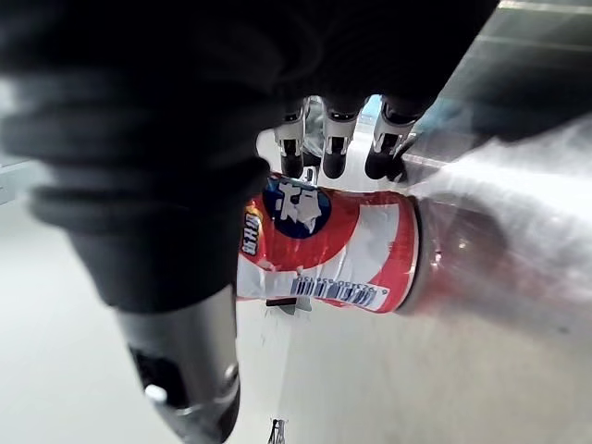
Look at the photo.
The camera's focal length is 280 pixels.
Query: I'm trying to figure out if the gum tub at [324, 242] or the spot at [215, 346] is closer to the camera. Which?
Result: Between the gum tub at [324, 242] and the spot at [215, 346], the one closer to the camera is the spot at [215, 346].
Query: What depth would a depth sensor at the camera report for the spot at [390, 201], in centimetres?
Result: The scene depth at the spot at [390, 201] is 15.0 cm.
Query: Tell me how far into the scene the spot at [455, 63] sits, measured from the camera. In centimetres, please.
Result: Measured from the camera, the spot at [455, 63] is 7.6 cm away.
